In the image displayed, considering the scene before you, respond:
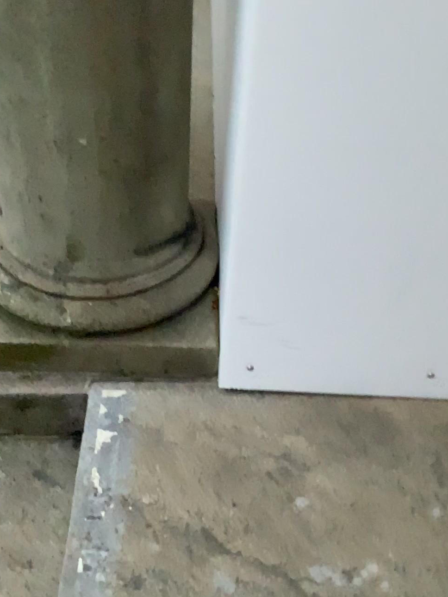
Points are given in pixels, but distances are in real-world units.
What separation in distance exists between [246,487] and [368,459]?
260mm

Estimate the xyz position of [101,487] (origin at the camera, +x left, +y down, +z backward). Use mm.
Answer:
(238, 367, -1420)

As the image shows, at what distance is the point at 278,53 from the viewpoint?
1.12m

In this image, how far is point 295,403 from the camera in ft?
5.24

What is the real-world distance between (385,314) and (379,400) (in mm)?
233

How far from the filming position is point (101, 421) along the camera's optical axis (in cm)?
153

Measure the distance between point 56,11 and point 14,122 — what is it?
25 centimetres

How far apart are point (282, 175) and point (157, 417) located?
0.59m

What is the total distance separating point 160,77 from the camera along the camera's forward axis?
1353mm

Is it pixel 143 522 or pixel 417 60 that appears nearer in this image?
pixel 417 60

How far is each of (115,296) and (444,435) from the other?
753 millimetres

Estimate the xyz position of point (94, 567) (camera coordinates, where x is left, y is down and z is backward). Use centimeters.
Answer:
(23, 48, -129)

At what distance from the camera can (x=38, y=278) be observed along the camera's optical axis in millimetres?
1537

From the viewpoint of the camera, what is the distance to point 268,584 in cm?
129

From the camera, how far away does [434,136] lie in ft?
4.00

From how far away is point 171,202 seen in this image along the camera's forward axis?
158 cm

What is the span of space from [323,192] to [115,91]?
1.34 feet

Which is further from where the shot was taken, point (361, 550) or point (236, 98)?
point (361, 550)

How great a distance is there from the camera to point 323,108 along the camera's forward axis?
46.5 inches

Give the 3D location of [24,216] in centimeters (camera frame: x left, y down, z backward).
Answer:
(41, -17, -149)
